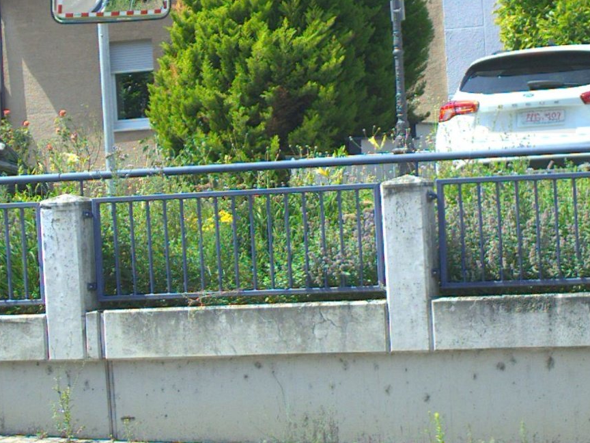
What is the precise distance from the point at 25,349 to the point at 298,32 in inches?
612

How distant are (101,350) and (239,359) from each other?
3.38 ft

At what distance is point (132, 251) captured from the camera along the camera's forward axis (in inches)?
675

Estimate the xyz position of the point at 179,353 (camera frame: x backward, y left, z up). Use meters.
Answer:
(-16.69, 0.82, -0.94)

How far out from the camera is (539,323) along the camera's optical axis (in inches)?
625

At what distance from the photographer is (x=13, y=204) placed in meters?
17.1

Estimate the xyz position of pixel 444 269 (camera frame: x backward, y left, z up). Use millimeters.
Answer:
(-16047, -1020, -324)

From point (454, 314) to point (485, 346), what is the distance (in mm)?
298

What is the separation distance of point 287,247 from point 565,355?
2371 mm

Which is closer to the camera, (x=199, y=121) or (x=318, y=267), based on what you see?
(x=318, y=267)

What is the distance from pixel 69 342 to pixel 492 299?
10.3 feet

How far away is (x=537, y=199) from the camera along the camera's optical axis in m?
16.7

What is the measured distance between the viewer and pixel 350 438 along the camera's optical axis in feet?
53.6

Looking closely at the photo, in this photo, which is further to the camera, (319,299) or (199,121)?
(199,121)

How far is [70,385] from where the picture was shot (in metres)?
17.0

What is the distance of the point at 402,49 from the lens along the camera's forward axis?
111ft

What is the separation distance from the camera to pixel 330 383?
53.8ft

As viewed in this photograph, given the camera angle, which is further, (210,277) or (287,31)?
(287,31)

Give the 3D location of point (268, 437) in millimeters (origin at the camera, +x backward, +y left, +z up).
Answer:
(-16552, 192, -1516)

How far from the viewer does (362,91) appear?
32.4 meters

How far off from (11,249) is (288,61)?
15014 millimetres
